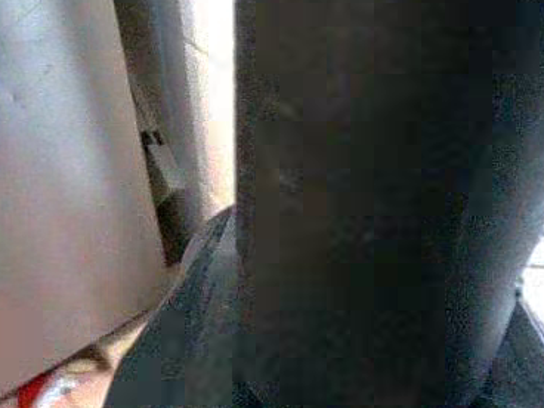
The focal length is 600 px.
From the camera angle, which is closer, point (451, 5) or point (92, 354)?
point (451, 5)

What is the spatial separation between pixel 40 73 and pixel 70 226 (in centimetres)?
22.2

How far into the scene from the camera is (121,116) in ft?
2.411

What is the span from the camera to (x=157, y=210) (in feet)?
3.142

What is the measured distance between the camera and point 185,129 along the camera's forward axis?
0.868m

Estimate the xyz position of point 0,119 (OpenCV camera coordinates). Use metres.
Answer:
(-0.290, -0.091, 0.639)

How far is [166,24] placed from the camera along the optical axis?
767 millimetres

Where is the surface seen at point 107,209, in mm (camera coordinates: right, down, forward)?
(-220, 7, 803)

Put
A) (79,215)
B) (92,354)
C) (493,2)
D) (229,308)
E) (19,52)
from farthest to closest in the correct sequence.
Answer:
(92,354) > (79,215) > (19,52) > (229,308) > (493,2)

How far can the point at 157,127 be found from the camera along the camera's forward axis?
0.861 metres

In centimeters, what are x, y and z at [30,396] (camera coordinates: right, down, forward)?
(-37.8, 30.1, 94.7)

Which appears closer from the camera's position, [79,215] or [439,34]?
[439,34]

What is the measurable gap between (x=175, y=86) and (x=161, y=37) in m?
0.073

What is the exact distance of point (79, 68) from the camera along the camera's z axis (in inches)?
26.06

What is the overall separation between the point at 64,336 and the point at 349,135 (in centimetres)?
91.8

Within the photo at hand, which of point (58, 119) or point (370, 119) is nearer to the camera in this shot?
point (370, 119)

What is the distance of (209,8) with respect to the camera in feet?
2.253

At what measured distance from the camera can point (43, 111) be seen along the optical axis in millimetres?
664

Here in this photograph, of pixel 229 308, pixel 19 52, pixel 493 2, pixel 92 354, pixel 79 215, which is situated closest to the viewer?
pixel 493 2

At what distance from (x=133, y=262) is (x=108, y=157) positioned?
0.200 m

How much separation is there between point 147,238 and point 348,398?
0.850 metres

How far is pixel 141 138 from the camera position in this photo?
84.0 centimetres

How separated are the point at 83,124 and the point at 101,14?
13.4cm
